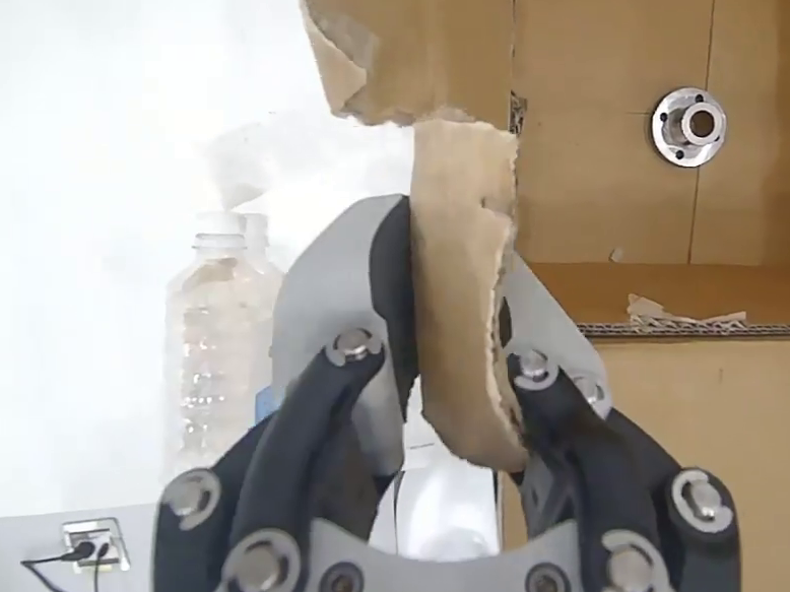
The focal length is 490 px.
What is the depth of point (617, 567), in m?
0.059
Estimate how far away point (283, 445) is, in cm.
7.3
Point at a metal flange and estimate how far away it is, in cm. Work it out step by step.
Position in the image: (685, 123)
Edges: (688, 87), (688, 168)
Span in the image = 168 - 87 = 81 px
Real span ~ 5.6 cm
Depth = focal length * real span / span in the image = 490 * 5.6 / 81 = 33.9 cm
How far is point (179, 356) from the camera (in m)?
0.305
